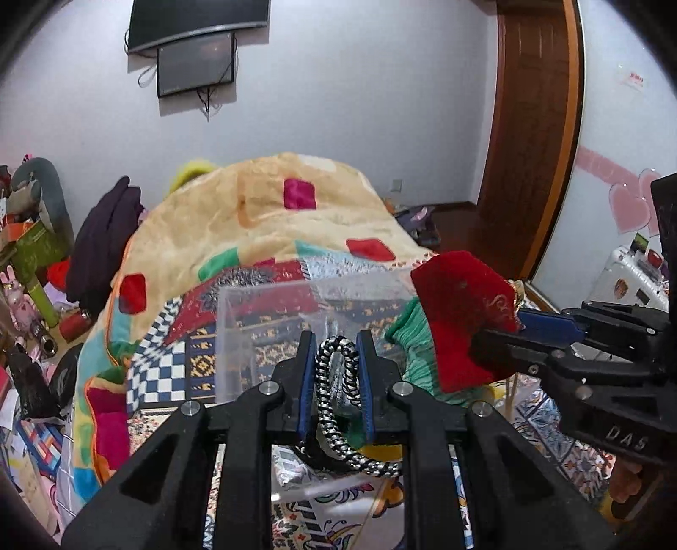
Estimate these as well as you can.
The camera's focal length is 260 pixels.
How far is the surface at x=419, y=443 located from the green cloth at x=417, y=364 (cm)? Approximately 11.6 cm.
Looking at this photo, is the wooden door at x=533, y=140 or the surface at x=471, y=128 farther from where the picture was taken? The surface at x=471, y=128.
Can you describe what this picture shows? A cluttered bedroom with a colorful quilt on a bed, a clear plastic container in front of it, and black grippers handling a black-and-white cord and a red cloth.
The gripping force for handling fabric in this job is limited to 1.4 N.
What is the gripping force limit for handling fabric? 1.4 N
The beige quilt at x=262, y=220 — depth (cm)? Approximately 57.0 cm.
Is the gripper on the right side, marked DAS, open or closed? Closed on a red cloth
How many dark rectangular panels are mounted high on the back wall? Two
